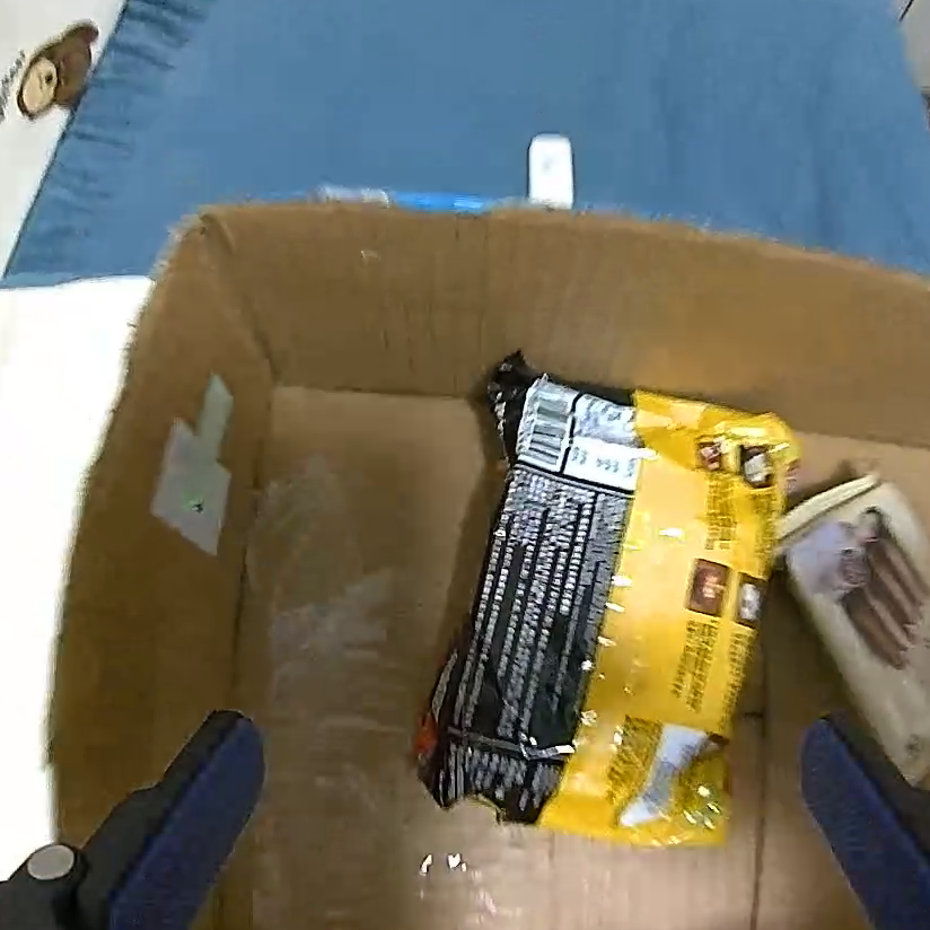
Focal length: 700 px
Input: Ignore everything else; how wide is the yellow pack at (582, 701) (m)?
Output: 0.093 m
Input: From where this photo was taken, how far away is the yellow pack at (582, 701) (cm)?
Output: 20.8 cm
